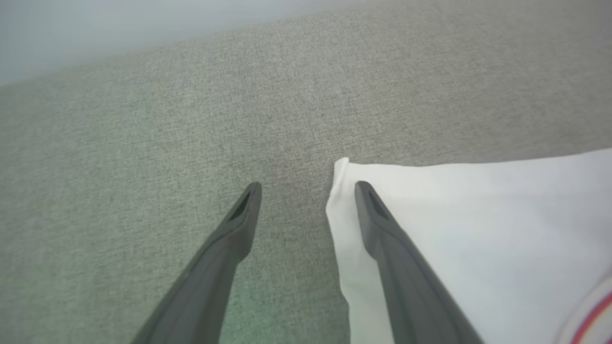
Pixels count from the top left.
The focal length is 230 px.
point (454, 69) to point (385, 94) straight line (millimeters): 44
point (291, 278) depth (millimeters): 97
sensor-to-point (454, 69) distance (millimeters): 127
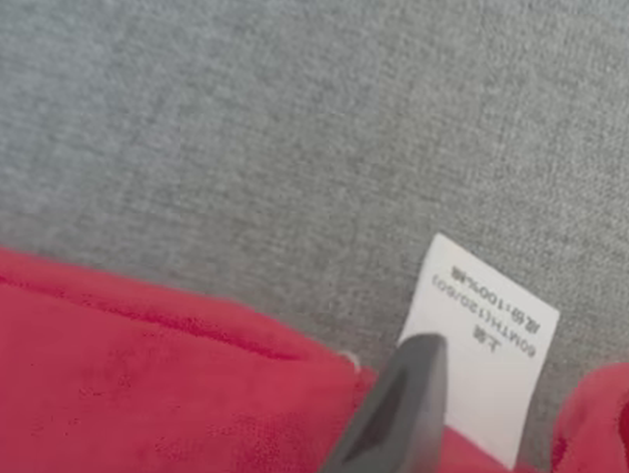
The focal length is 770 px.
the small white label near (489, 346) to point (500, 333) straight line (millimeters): 3
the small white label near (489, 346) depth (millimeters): 128
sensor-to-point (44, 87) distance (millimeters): 139
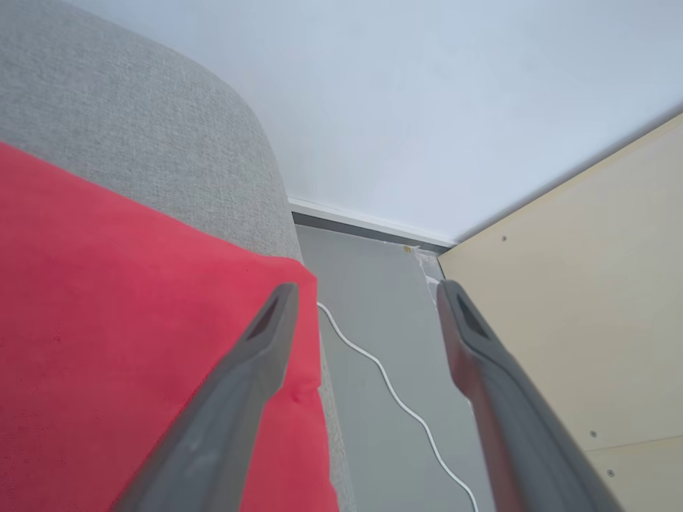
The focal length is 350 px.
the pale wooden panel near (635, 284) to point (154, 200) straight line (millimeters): 792
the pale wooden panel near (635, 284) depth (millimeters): 613
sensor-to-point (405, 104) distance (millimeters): 536
